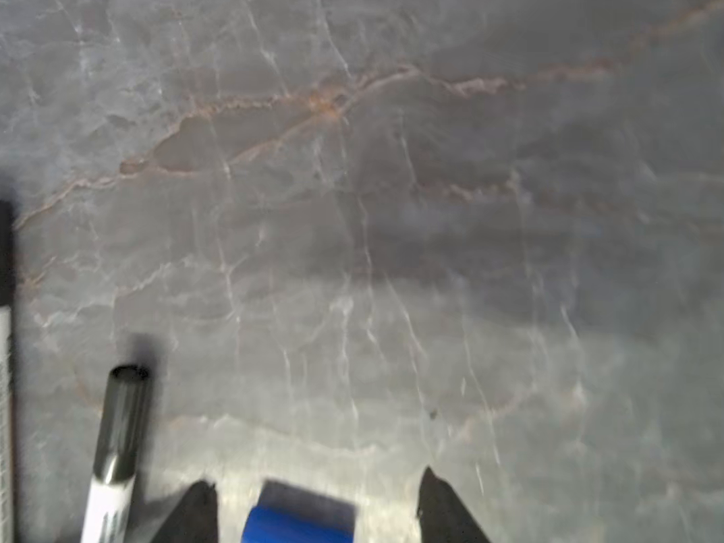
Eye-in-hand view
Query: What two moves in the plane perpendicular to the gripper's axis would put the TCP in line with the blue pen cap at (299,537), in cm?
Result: Left: 0.5 cm / down: 5.7 cm.
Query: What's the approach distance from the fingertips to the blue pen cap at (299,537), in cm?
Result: 3.0 cm.
